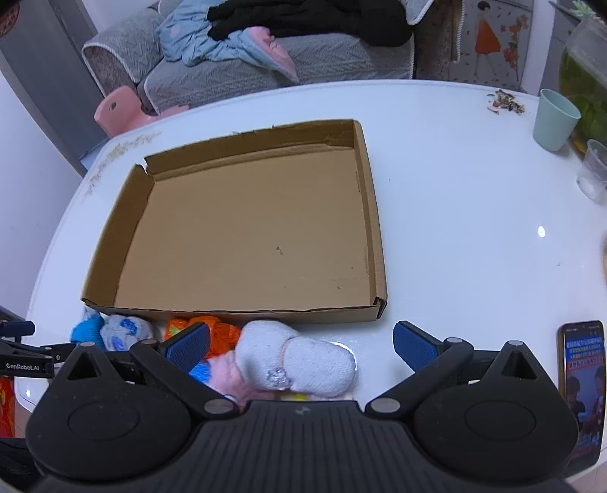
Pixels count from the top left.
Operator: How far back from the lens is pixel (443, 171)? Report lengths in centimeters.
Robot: In camera coordinates, pixel (443, 171) has a depth of 27.7 centimetres.
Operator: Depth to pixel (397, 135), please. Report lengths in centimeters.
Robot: Looking through the camera, pixel (397, 135) is about 31.4 centimetres away.
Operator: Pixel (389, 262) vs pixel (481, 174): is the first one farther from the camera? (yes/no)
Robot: no
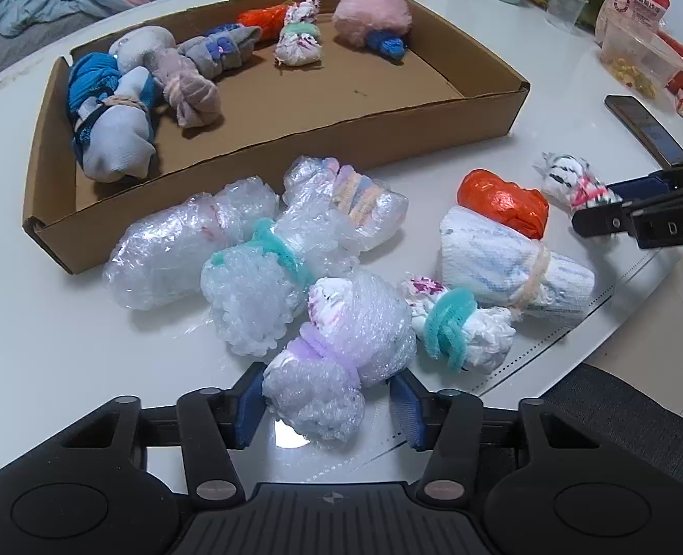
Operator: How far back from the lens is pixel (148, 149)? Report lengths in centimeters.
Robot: In camera coordinates, pixel (148, 149) has a depth of 18.7 centimetres.
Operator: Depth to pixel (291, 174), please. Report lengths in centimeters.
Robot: Looking through the camera, pixel (291, 174) is about 17.7 centimetres away.
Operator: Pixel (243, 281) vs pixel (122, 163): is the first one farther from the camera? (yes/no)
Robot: no
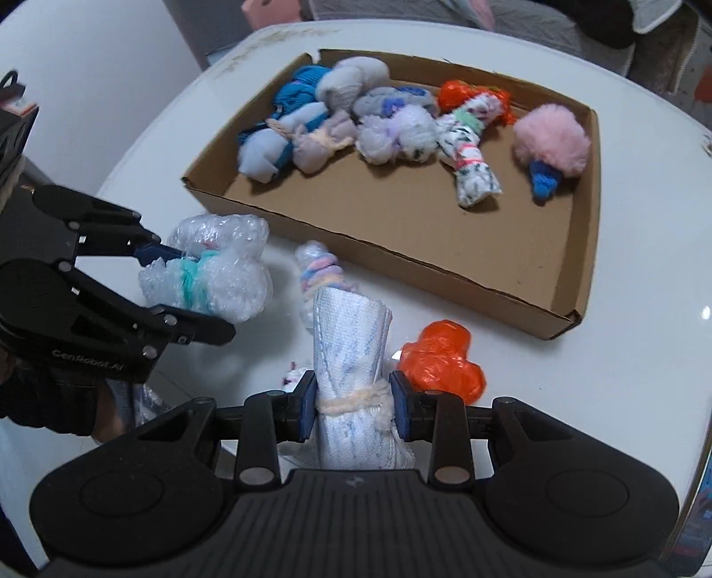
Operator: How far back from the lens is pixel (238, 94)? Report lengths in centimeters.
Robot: In camera coordinates, pixel (238, 94) has a depth of 28.4 centimetres.
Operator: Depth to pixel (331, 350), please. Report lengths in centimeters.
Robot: Looking through the camera, pixel (331, 350) is about 12.4 centimetres away.
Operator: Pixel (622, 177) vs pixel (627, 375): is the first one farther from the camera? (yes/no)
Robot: yes
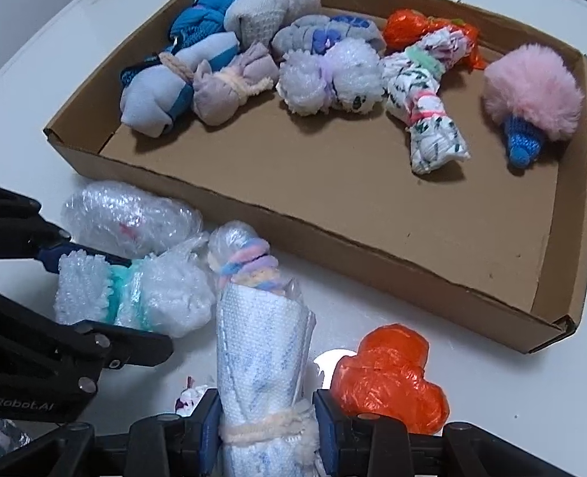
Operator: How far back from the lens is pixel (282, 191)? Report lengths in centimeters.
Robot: In camera coordinates, pixel (282, 191) has a depth of 22.2 centimetres.
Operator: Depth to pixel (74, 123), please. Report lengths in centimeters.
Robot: Looking through the camera, pixel (74, 123) is about 22.3 centimetres away.
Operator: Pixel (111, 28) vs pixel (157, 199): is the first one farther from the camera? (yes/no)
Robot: yes
